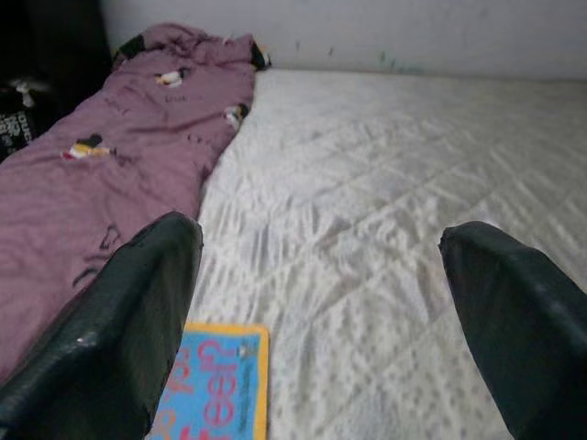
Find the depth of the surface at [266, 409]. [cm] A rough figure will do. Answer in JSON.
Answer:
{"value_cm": 34}
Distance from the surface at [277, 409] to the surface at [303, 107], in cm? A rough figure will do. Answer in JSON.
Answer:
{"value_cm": 81}
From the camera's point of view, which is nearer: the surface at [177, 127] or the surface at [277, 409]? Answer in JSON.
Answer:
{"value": "surface at [277, 409]"}
